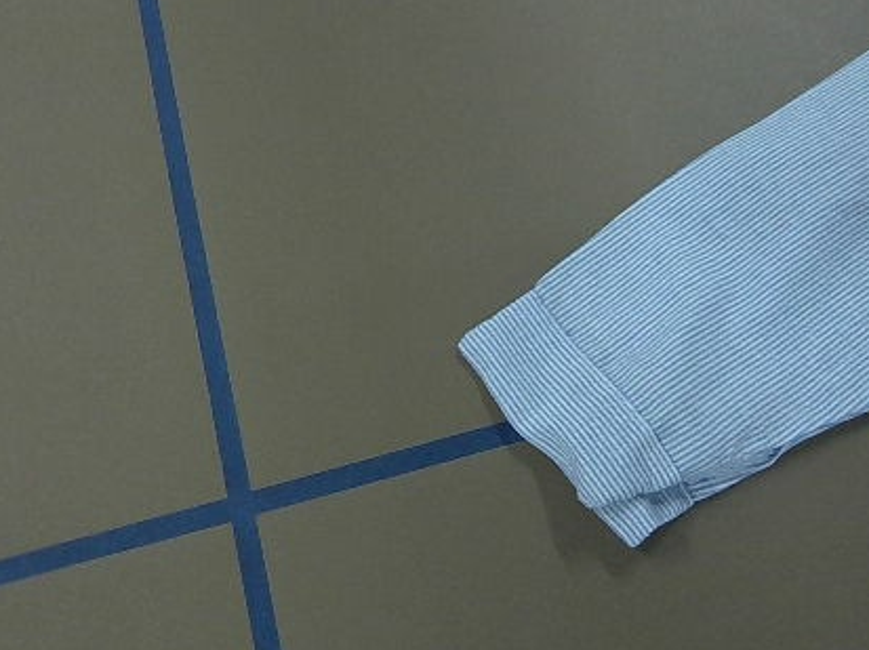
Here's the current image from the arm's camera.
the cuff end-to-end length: 0.112 m.
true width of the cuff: 0.040 m.
